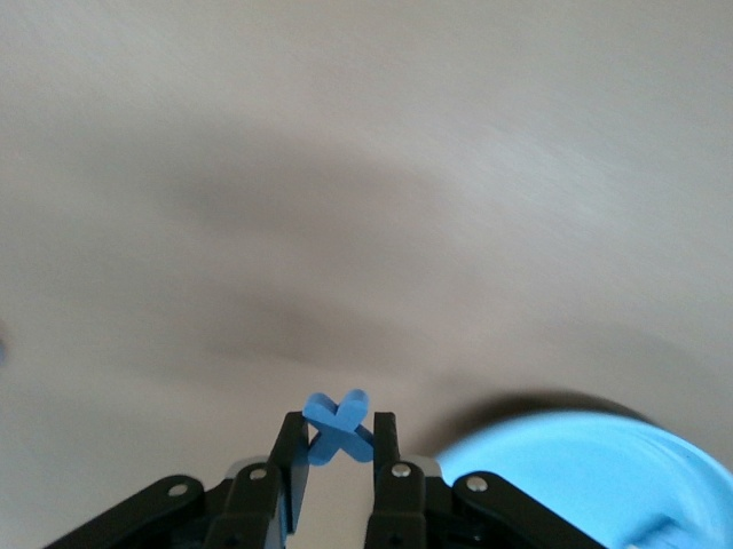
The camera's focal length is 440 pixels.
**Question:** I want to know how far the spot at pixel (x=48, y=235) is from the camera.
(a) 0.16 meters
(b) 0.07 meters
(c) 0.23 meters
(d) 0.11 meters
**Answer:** c

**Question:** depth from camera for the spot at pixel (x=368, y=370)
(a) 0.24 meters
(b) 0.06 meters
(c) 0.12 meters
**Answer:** a

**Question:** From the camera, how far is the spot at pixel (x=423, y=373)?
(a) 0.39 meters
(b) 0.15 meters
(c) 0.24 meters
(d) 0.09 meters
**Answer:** c

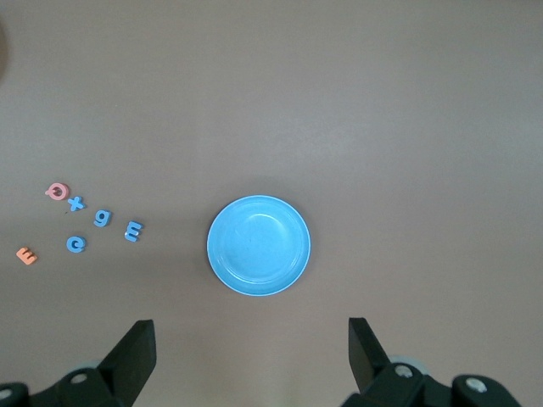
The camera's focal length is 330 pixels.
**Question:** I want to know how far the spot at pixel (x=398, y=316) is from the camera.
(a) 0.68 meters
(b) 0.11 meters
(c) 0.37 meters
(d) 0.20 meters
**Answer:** a

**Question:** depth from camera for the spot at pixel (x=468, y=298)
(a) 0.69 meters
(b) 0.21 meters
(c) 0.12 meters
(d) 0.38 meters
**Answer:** a

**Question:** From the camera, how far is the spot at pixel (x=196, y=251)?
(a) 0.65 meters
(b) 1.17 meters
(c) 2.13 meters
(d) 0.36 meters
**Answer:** a

